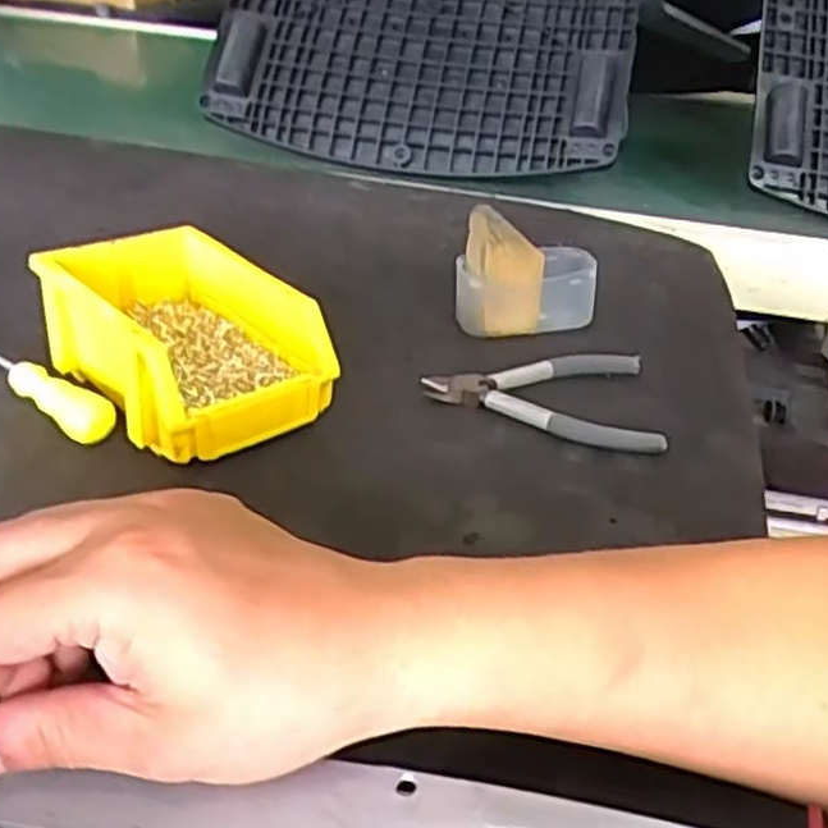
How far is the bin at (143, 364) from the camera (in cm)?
50.8
